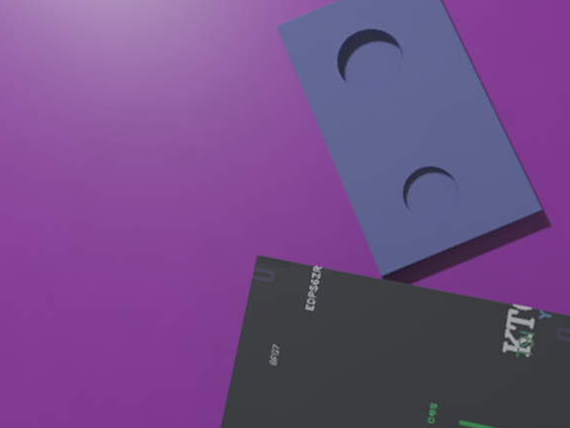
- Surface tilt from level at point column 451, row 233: 0°
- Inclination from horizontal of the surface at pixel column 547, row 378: 0°
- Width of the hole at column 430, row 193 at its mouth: 36 mm
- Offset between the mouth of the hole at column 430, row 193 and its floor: 4 mm
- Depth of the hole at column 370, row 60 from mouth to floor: 8 mm
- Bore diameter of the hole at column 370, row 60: 45 mm
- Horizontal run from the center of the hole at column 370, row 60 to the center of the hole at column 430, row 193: 100 mm
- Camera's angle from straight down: 12°
